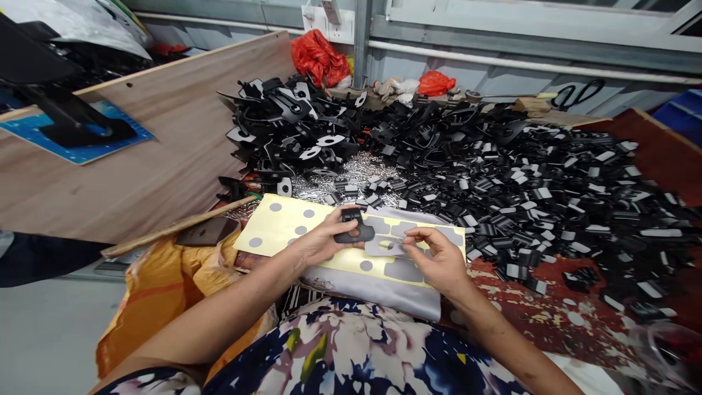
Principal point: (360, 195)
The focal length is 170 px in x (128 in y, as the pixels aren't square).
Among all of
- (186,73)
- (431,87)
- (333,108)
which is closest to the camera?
(186,73)

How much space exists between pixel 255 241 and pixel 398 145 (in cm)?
51.8

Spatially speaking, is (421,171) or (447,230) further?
(421,171)

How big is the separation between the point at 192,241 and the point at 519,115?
95.5 cm

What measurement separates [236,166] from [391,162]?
44.7 centimetres

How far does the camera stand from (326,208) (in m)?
0.436

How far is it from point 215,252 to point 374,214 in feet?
1.146

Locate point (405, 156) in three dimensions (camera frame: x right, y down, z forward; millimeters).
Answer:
(127, -145, 481)

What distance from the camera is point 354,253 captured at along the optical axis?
0.372 m

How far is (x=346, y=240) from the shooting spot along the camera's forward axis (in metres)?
0.336

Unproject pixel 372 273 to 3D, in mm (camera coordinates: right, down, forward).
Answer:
(26, 210, 348)

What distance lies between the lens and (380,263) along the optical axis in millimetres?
359

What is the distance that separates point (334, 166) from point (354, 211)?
225 millimetres

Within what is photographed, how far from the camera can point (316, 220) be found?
414mm

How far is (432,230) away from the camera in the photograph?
0.270 metres

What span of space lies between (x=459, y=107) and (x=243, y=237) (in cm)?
76.4

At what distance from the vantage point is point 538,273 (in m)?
0.387

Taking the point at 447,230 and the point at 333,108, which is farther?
the point at 333,108

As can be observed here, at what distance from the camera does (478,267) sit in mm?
388

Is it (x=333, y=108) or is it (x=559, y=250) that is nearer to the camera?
(x=559, y=250)

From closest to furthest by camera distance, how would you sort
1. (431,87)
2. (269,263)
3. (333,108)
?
(269,263)
(333,108)
(431,87)

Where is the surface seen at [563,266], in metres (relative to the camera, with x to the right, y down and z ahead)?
(0.478, 0.222, 0.404)

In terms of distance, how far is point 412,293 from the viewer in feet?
1.093
